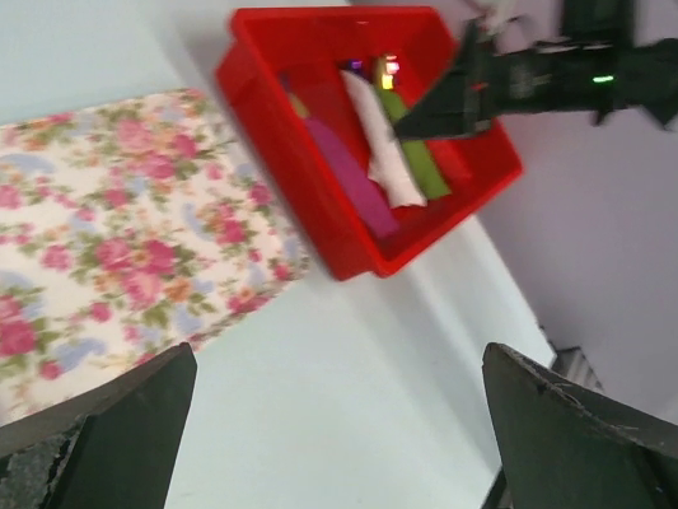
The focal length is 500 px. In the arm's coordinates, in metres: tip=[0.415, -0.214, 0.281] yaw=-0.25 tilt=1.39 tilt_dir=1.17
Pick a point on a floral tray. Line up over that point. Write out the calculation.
Floral tray: at (104, 236)
Going straight down, the gripper lands at: (96, 459)
Offset right in the image ≈ -0.029 m
Offset up in the image ≈ 0.166 m
Image right, in the arm's axes = (cos(yaw), sin(yaw)) = (cos(-0.25), sin(-0.25)) = (0.969, -0.247)
Image up, in the arm's axes = (-sin(yaw), cos(yaw)) = (0.247, 0.969)
Move = offset right * image right + offset up * image up = -0.029 * (0.969, -0.247) + 0.166 * (0.247, 0.969) = (0.013, 0.168) m
Target = tip + move = (0.415, -0.214) + (0.013, 0.168) = (0.428, -0.046) m
Distance to move = sqrt(0.013^2 + 0.168^2) = 0.169 m
Lined up already (within 0.02 m)? 0.169 >= 0.02, so no
